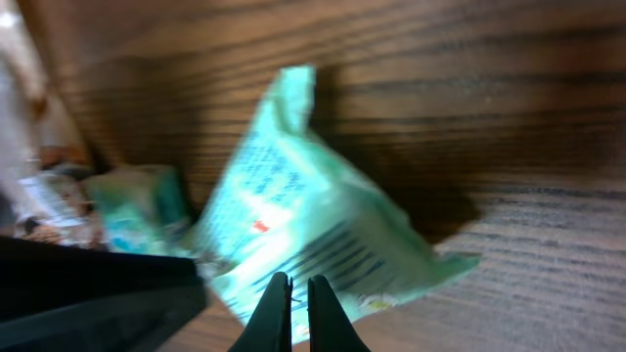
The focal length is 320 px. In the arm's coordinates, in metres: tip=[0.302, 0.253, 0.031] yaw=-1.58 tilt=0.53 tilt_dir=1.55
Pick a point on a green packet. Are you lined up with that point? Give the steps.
Green packet: pixel (300, 219)
Where the gripper would land: (356, 231)
Offset right in the picture ≈ -0.007 m
Offset up in the picture ≈ 0.019 m
Picture right, in the arm's axes = (cos(yaw), sin(yaw)) = (cos(-1.58), sin(-1.58)) = (-0.009, -1.000)
Picture up, in the arm's axes = (-sin(yaw), cos(yaw)) = (1.000, -0.009)
Move = offset right * picture right + offset up * picture up = -0.007 * (-0.009, -1.000) + 0.019 * (1.000, -0.009) = (0.019, 0.007) m
Goal = tip + move = (0.302, 0.253) + (0.019, 0.007) = (0.321, 0.260) m
Distance to move = sqrt(0.019^2 + 0.007^2) = 0.02025 m
Lined up (within 0.02 m)? 0.02025 >= 0.02, so no
